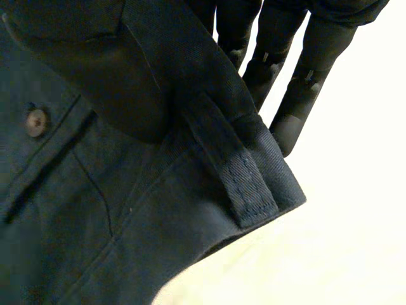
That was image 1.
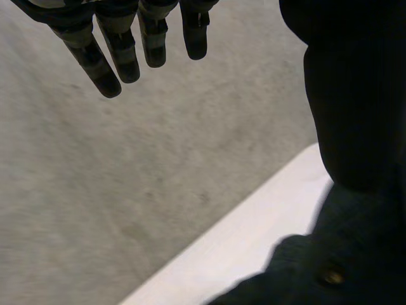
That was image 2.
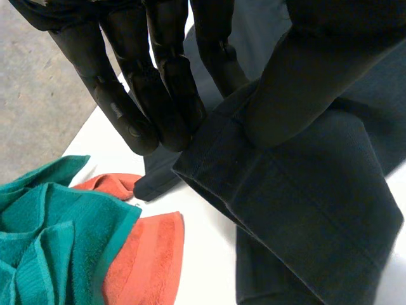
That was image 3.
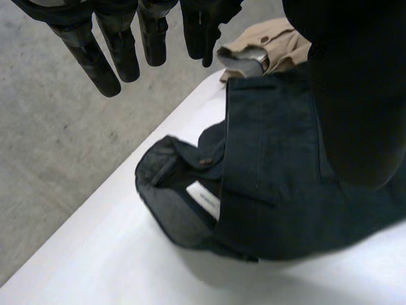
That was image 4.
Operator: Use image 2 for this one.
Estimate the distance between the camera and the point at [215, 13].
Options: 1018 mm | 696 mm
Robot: 696 mm
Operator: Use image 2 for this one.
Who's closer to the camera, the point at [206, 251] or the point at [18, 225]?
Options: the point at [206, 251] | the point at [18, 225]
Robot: the point at [18, 225]
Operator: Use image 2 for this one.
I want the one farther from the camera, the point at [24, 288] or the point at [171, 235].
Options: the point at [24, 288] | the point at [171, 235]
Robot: the point at [171, 235]
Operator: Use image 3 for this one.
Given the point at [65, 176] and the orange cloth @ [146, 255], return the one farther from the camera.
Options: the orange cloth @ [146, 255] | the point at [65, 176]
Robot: the point at [65, 176]
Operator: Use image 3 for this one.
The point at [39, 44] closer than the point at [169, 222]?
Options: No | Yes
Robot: No
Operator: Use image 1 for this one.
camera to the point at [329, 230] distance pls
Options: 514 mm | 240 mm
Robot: 514 mm
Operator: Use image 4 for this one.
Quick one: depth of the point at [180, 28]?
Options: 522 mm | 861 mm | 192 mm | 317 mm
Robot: 861 mm
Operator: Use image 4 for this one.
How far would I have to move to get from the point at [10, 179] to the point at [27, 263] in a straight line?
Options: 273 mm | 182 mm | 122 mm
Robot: 182 mm
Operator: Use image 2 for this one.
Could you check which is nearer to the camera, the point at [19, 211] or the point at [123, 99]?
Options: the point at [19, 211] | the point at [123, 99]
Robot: the point at [19, 211]
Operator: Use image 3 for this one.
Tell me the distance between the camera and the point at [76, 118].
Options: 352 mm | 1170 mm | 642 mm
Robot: 642 mm
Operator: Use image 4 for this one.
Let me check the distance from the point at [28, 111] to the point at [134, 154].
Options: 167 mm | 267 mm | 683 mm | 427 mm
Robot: 267 mm
